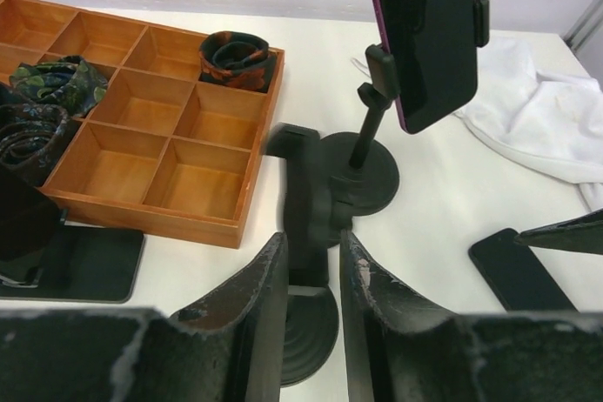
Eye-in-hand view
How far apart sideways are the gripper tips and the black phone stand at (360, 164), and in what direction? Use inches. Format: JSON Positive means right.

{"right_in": 2.0}

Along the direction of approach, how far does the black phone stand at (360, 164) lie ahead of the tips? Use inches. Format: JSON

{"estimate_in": 8.4}

